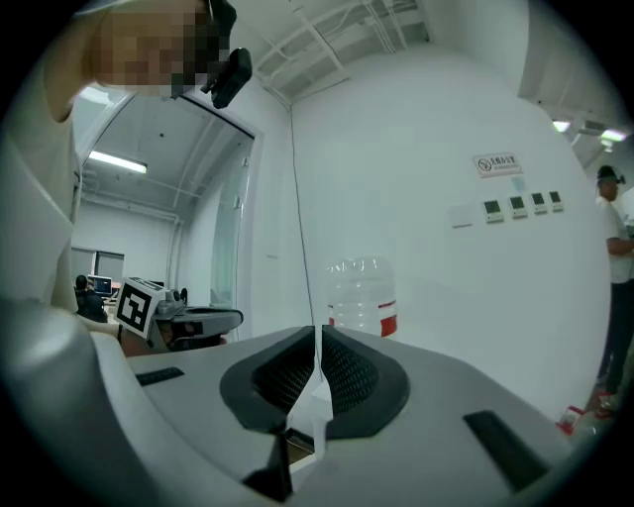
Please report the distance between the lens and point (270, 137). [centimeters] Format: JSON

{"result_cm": 103.2}

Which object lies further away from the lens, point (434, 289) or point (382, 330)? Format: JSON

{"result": "point (434, 289)"}

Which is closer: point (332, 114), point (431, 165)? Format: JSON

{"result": "point (431, 165)"}

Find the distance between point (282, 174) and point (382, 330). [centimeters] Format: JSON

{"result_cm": 119.7}

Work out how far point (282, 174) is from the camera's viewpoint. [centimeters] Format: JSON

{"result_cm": 109.2}

